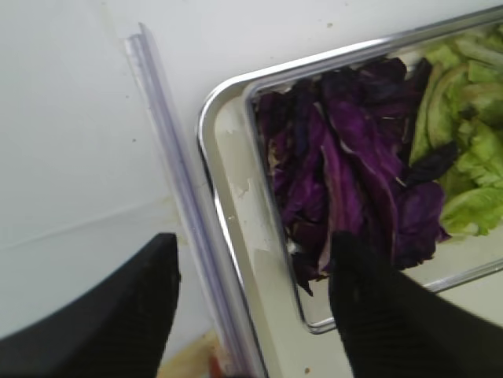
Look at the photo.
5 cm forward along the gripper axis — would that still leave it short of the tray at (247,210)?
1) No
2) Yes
2
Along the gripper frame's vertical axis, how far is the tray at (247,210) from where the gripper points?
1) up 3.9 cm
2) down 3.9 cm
2
